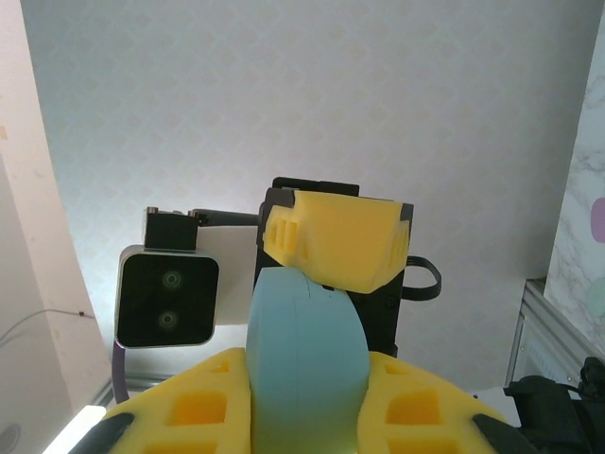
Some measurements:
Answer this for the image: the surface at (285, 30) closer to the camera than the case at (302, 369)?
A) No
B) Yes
A) No
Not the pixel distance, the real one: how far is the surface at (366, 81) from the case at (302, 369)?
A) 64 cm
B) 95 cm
A) 64 cm
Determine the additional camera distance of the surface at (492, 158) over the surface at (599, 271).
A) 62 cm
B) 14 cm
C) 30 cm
B) 14 cm
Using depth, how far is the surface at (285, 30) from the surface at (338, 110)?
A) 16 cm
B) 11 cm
A) 16 cm
